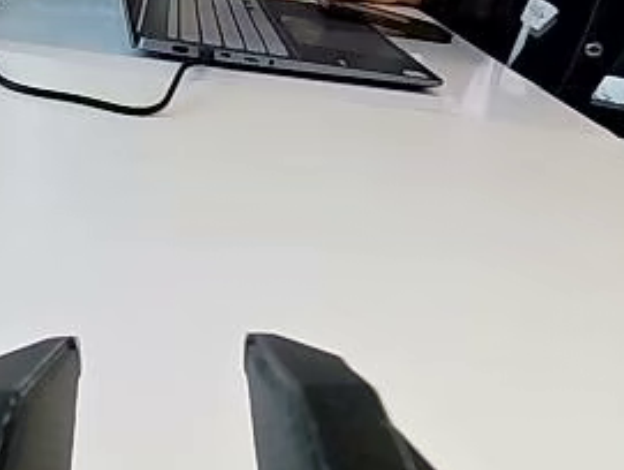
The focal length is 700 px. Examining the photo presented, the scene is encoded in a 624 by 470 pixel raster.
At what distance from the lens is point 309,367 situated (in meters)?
0.083

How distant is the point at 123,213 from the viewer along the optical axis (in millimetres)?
309

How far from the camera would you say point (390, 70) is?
0.665 metres

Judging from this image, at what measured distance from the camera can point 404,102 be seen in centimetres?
60.4

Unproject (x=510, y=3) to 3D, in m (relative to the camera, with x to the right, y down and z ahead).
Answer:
(0.245, -0.294, 1.011)

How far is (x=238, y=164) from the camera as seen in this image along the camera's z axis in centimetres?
39.4

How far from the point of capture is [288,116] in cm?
49.8

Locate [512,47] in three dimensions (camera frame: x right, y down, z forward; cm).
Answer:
(24.5, -23.3, 98.8)

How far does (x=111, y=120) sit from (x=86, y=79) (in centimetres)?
8.1

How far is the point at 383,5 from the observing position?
1000 millimetres

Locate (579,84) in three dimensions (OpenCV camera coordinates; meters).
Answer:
(0.289, -0.164, 0.881)

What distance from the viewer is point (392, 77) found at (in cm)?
65.6

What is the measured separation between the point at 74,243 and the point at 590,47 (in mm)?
746

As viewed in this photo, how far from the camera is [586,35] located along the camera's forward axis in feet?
2.895
